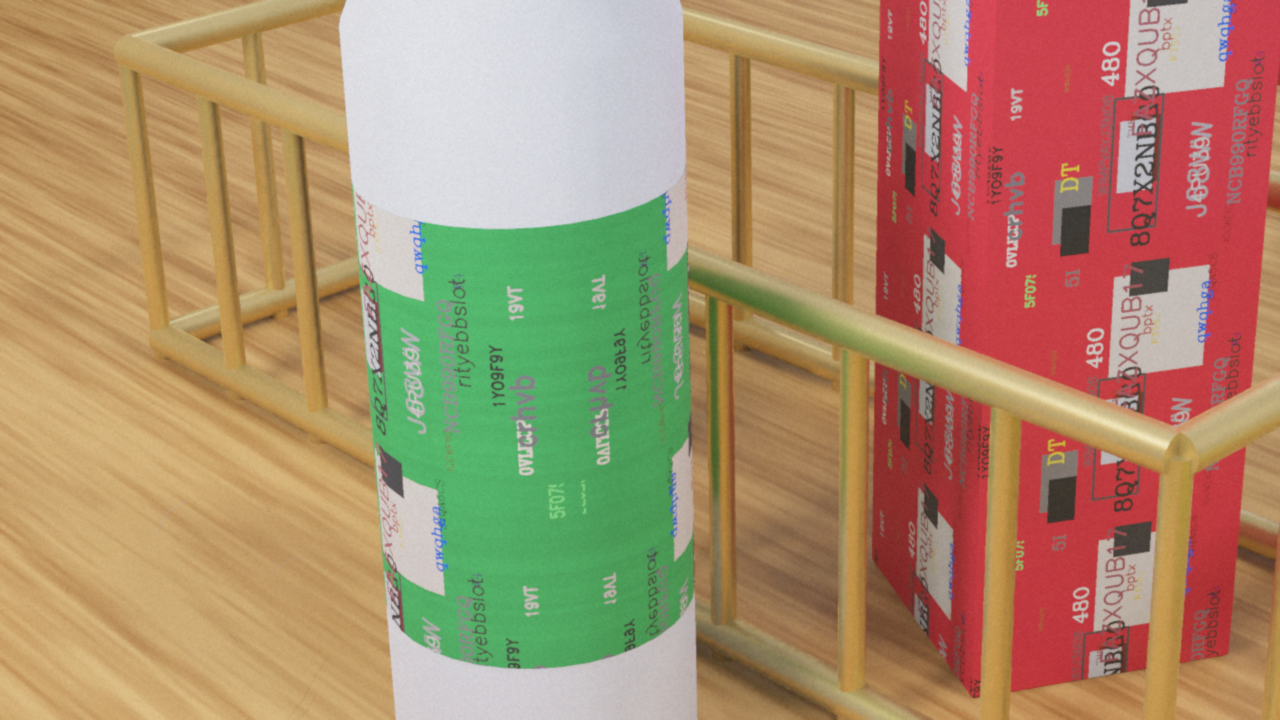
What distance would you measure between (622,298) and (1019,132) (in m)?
0.10

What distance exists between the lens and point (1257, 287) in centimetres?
59.1

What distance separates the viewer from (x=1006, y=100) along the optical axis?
553 millimetres

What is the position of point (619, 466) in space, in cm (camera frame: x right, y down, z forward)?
(-0.5, 2.4, 54.9)

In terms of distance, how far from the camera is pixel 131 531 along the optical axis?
2.345 ft

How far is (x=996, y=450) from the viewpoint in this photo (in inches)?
21.23

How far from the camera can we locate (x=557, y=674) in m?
0.56

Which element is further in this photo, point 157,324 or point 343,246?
point 343,246

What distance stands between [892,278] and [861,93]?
1.440 ft

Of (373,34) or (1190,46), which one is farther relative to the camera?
(1190,46)

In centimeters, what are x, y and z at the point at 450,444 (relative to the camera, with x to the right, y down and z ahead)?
(-4.3, 1.9, 54.4)

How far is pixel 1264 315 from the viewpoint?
0.83 m

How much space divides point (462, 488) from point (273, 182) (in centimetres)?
31.4

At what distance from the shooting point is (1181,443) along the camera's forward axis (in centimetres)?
50.3

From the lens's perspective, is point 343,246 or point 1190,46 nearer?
point 1190,46

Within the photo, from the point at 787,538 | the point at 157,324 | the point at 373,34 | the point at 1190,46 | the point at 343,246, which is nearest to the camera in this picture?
the point at 373,34

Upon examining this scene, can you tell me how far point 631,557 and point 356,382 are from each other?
0.26 metres

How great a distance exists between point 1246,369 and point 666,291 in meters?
0.16

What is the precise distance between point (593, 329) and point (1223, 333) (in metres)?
0.17

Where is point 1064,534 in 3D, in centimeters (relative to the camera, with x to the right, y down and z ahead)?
(10.6, 4.4, 60.6)

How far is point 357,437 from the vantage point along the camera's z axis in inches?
29.25

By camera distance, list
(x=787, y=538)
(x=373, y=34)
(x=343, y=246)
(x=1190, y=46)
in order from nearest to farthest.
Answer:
(x=373, y=34)
(x=1190, y=46)
(x=787, y=538)
(x=343, y=246)

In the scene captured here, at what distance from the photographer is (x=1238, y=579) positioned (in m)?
0.67
